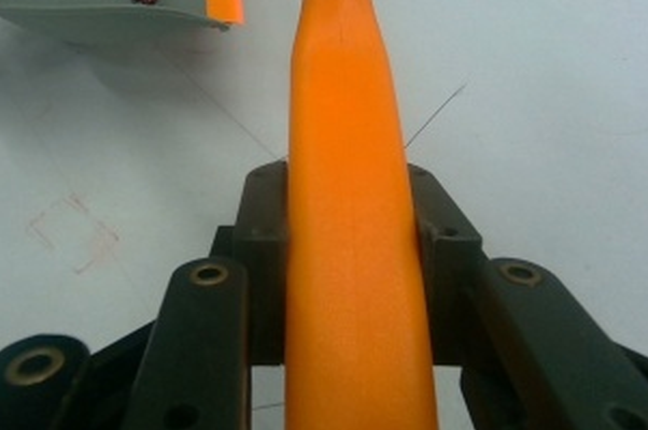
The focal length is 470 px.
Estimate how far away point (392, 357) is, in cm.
7.1
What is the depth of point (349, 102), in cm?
9.5
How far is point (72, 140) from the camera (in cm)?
26.1
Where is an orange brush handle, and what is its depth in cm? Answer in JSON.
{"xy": [360, 383], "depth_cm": 6.9}
